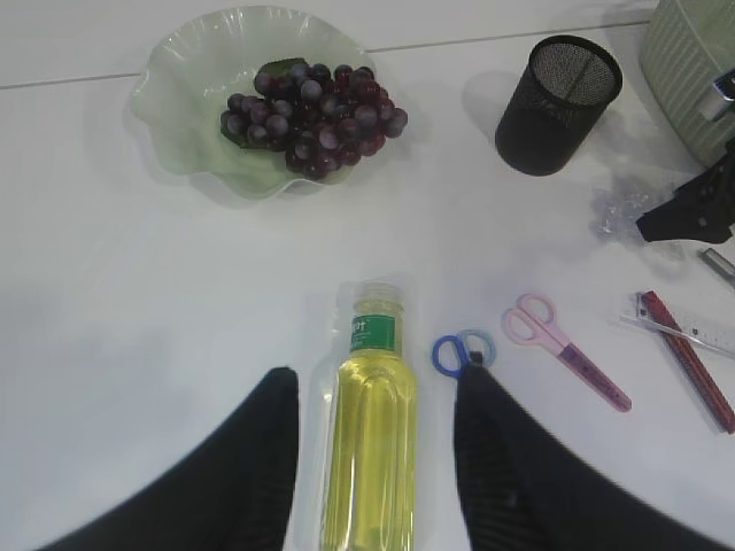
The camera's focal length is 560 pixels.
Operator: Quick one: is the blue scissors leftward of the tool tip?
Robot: no
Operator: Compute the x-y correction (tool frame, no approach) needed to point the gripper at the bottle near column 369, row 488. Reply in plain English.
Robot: Adjust 0.1 in left and 8.6 in down.
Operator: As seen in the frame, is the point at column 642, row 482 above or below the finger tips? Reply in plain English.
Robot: The point at column 642, row 482 appears below the finger tips in the frame.
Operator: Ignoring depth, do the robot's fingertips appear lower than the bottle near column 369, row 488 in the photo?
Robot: No.
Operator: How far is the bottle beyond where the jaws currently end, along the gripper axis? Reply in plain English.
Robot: That'd be 8.3 in.
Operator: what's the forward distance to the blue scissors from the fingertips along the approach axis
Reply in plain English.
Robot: Around 12.6 in forward.
